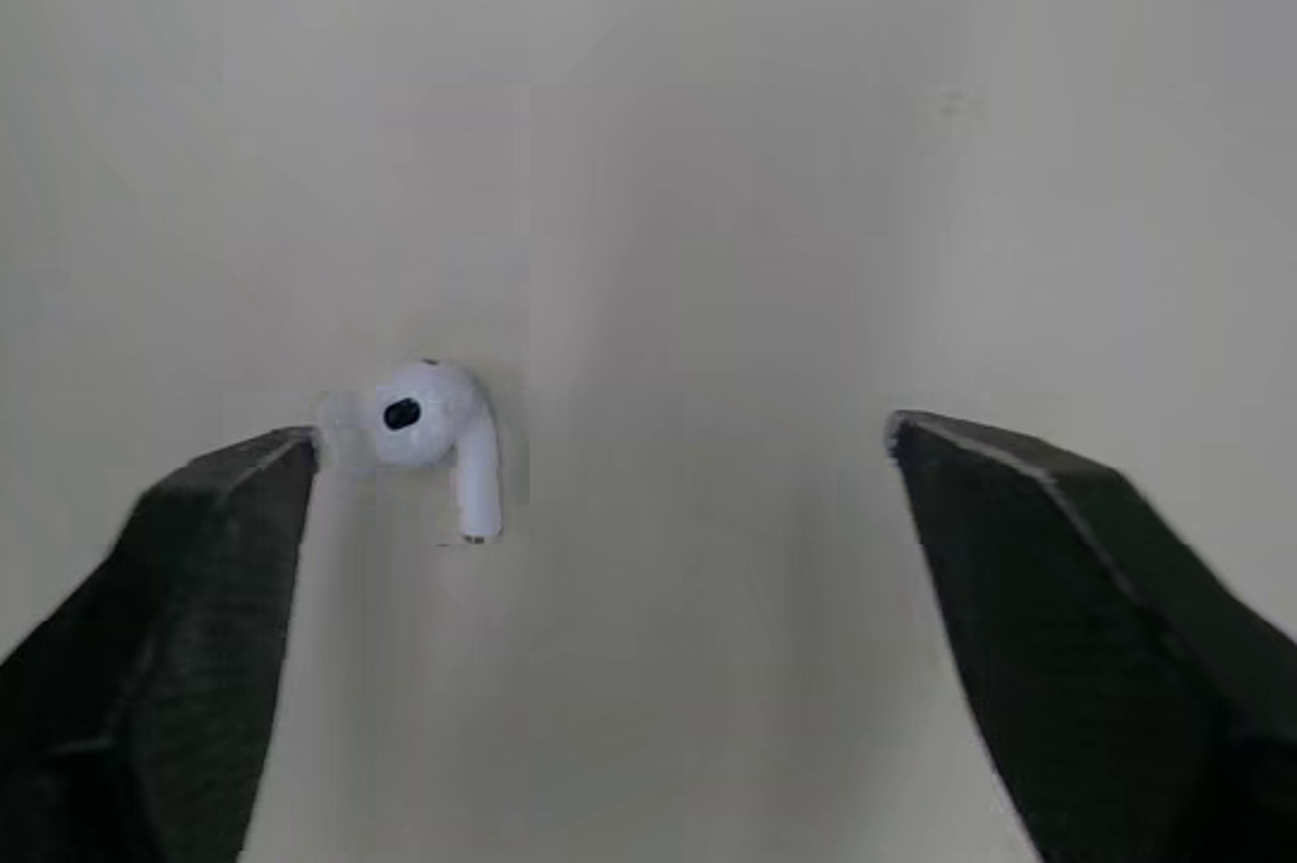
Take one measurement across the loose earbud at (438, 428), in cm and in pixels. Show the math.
Actual size ≈ 2.1 cm
Edge pixels: (386, 381), (500, 485)
Apparent size = √((500 − 386)² + (485 − 381)²) = 154 px
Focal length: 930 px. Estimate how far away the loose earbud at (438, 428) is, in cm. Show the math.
Depth = focal length × actual size / apparent size = 930 × 2.1 / 154 = 12.7 cm
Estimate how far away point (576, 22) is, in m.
0.12
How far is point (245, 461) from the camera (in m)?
0.09
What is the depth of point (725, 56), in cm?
12.2
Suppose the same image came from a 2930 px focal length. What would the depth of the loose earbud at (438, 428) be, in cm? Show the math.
Depth = focal length × actual size / apparent size = 2930 × 2.1 / 154 = 40.0 cm
